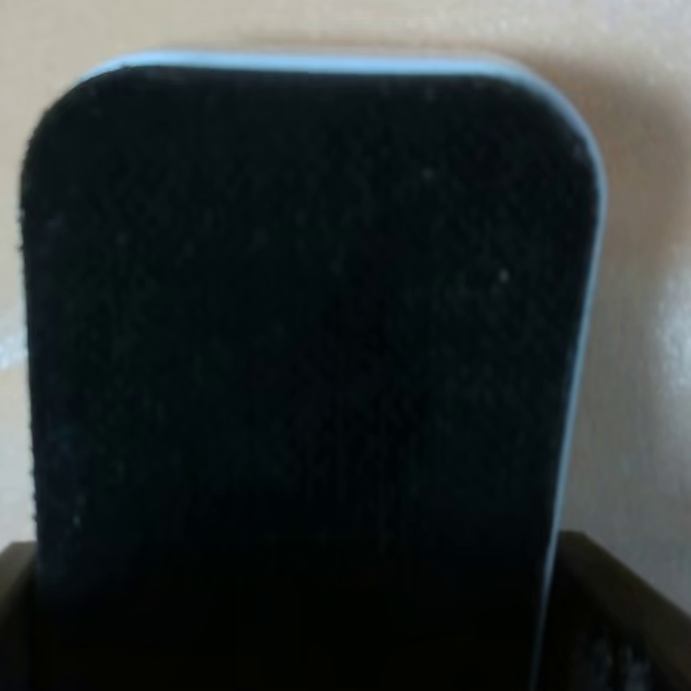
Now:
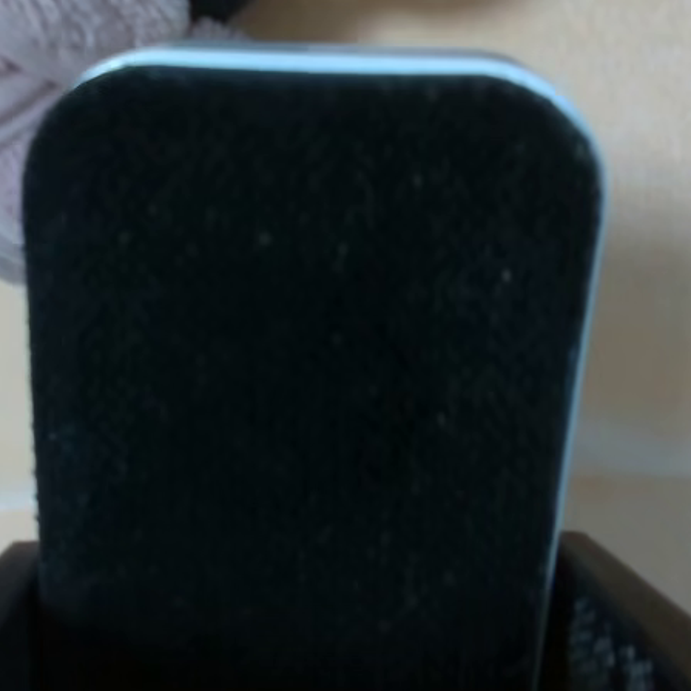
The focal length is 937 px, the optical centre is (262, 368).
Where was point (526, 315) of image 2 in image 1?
moved
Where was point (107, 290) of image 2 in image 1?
moved
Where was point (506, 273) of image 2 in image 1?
moved
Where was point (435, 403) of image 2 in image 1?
moved
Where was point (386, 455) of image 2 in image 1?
moved
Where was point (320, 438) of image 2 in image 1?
moved
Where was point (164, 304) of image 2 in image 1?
moved
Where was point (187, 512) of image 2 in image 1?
moved
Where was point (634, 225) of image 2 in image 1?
out of view
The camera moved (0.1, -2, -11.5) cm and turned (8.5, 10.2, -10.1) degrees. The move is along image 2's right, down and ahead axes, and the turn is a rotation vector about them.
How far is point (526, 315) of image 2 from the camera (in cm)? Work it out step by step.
In image 1: it moved, so can't triangulate
Estimated depth ≈ 9.6 cm
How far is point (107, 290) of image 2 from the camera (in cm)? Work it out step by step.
In image 1: it moved, so can't triangulate
Estimated depth ≈ 9.6 cm
